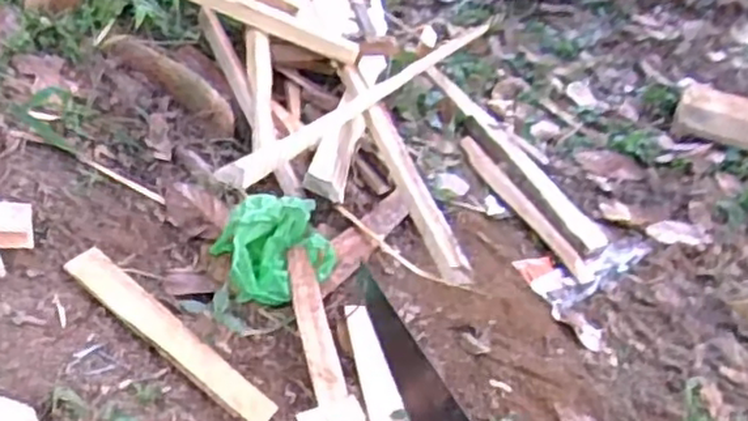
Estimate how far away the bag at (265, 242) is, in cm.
101.2
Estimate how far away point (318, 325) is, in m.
0.93
